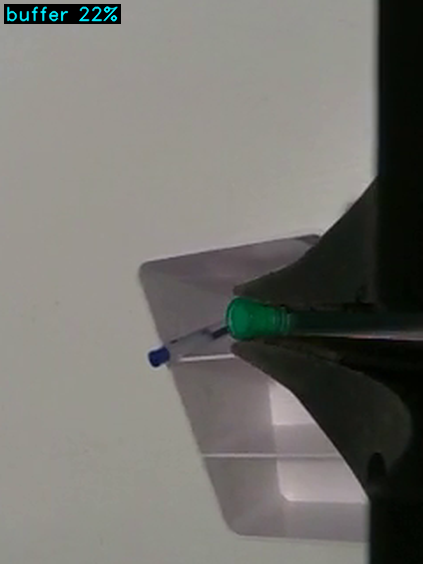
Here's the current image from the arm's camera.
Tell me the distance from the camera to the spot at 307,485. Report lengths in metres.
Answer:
0.414 m
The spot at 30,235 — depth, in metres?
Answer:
0.516 m
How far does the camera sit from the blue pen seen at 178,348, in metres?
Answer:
0.326 m
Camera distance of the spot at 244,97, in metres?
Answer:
0.441 m
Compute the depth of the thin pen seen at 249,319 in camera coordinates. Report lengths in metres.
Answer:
0.135 m
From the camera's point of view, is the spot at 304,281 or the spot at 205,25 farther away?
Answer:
the spot at 205,25
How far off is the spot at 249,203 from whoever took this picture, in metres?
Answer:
0.438 m
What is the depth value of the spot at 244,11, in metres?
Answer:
0.443 m
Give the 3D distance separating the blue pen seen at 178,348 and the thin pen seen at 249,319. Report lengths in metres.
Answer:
0.194 m
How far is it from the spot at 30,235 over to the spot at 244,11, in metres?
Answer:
0.221 m
